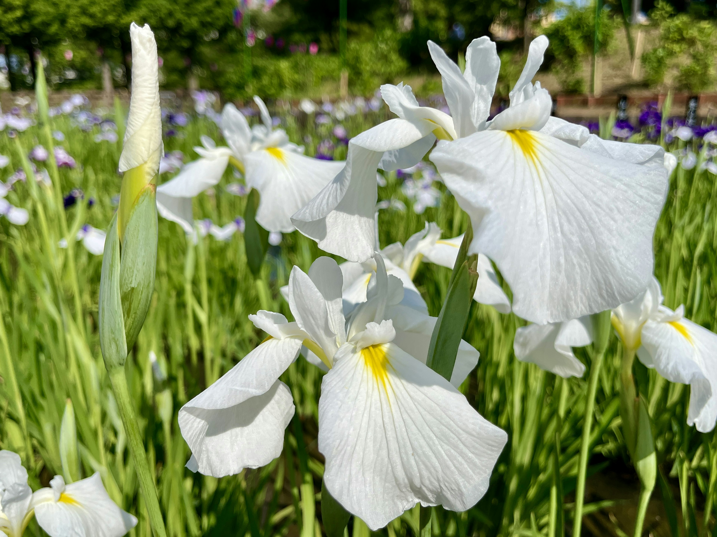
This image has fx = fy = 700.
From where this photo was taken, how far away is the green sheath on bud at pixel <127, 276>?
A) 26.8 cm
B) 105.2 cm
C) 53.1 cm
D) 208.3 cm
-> A
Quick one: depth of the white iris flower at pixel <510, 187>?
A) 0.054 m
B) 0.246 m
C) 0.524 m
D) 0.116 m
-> B
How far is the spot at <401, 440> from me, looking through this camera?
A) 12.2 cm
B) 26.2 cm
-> B
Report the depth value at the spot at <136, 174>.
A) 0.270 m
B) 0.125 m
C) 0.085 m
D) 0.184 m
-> A
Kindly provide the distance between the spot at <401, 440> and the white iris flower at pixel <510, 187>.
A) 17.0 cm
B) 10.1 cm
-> B
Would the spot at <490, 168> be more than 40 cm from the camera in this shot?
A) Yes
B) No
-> B
